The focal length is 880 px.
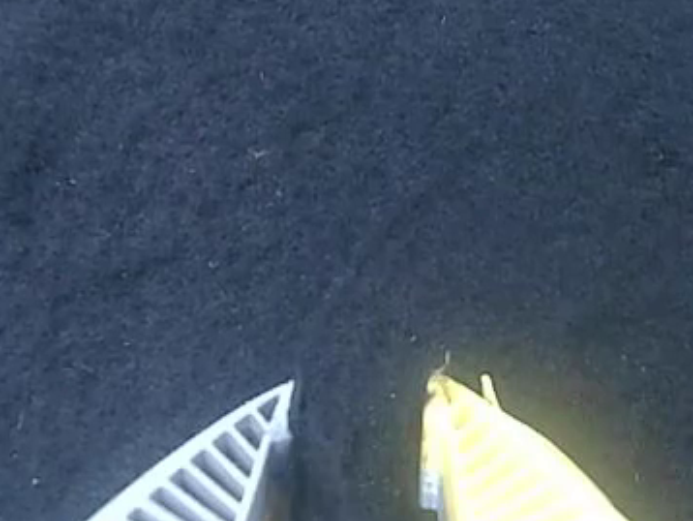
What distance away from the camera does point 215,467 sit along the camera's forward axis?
0.117 meters

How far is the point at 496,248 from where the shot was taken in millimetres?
200

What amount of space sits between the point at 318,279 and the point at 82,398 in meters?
0.053

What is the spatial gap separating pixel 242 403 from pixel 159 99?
0.076 m

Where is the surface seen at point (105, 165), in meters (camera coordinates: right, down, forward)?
(-0.053, -0.021, 0.200)

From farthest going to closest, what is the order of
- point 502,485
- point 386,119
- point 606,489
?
point 386,119 → point 606,489 → point 502,485

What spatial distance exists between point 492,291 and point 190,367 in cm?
6.7

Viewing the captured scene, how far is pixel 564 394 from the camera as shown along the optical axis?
0.185 metres

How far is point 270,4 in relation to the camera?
225mm

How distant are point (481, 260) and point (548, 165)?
0.106 feet

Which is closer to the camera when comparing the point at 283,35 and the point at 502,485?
the point at 502,485

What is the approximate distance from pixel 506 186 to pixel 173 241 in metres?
0.078

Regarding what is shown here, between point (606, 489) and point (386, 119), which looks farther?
point (386, 119)

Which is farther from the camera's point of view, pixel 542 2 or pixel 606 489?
pixel 542 2

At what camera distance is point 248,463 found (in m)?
0.119

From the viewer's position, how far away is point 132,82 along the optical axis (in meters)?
0.211

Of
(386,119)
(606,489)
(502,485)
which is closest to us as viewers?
(502,485)

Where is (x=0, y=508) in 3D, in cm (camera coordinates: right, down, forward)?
(-6.3, 4.5, 16.6)

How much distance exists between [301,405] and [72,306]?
51 millimetres

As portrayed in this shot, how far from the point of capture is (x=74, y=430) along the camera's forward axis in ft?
0.568

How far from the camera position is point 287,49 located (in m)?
0.219

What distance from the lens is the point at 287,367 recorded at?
0.599 feet

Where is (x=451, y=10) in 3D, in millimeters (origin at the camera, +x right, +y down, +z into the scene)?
(28, -65, 230)
